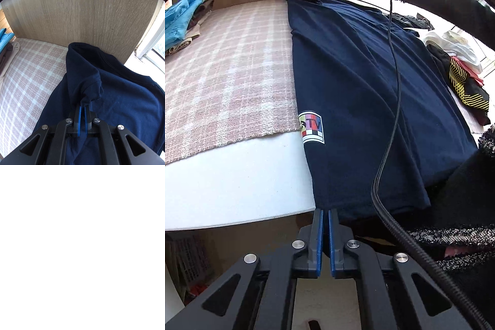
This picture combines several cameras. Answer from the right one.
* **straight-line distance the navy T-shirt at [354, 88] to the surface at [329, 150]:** 3 inches
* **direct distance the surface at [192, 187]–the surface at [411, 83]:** 13 inches
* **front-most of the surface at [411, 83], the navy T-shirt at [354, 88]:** the navy T-shirt at [354, 88]
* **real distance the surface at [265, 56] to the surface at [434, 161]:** 11 inches
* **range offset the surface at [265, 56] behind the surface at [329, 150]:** 1 inch
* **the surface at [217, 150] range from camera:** 5 inches
